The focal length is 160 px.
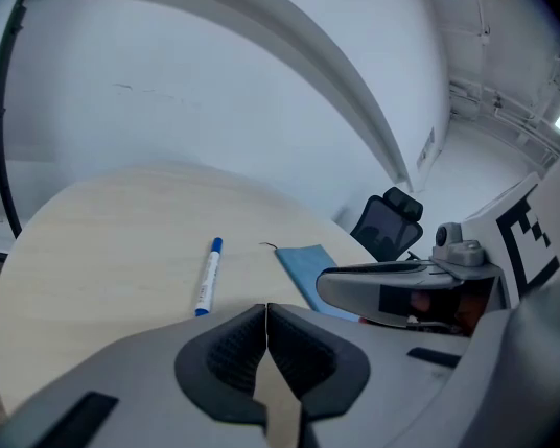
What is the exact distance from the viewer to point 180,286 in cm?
18.0

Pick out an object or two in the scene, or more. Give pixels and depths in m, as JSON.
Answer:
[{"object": "marker", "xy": [206, 277], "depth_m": 0.198}, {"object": "notebook", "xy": [307, 266], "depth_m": 0.338}]

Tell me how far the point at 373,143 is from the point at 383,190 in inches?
33.68

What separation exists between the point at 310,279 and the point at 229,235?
19.3 cm

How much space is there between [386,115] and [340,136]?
0.367 meters

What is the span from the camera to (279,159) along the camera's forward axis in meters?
0.848

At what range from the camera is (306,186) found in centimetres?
108.5

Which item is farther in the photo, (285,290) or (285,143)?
(285,143)

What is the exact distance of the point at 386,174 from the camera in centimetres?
161.6

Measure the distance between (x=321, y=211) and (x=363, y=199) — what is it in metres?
0.656

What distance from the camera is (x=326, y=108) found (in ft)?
2.583

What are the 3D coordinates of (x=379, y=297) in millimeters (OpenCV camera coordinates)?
(67, 48, 91)

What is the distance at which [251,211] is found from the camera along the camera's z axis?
47.1 centimetres

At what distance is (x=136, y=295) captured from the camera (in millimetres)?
137

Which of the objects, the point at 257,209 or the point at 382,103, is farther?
the point at 382,103

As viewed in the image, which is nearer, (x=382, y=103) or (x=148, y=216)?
(x=148, y=216)

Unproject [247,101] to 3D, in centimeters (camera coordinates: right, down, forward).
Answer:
(-13.5, -53.9, 58.4)

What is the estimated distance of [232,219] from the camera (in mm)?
382
